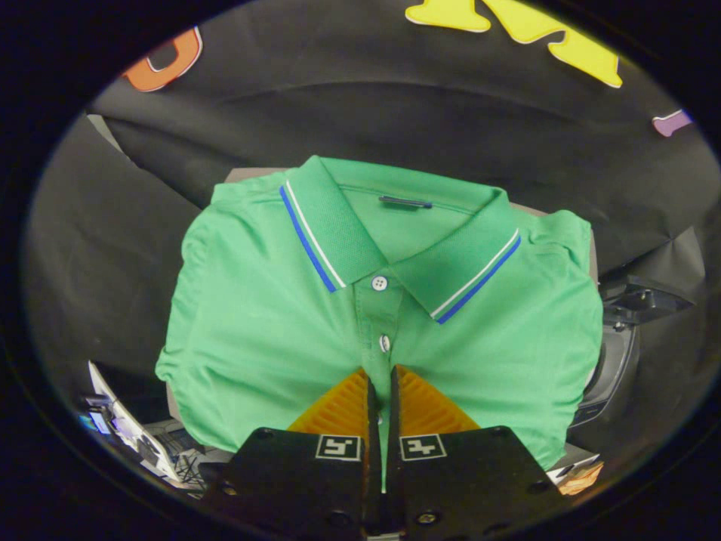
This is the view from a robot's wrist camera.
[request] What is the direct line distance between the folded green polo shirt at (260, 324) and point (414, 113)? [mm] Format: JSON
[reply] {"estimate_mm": 520}
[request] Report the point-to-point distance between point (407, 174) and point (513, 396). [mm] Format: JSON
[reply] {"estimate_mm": 179}
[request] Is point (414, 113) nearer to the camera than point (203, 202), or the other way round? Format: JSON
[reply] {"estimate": "point (414, 113)"}
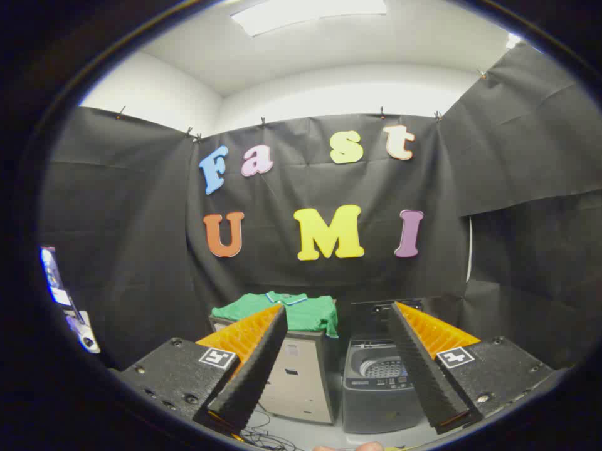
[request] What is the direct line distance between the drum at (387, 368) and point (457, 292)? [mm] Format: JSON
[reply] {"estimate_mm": 683}
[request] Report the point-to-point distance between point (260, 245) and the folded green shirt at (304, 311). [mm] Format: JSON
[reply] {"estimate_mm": 635}
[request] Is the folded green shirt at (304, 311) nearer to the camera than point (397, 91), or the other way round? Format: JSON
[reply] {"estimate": "folded green shirt at (304, 311)"}
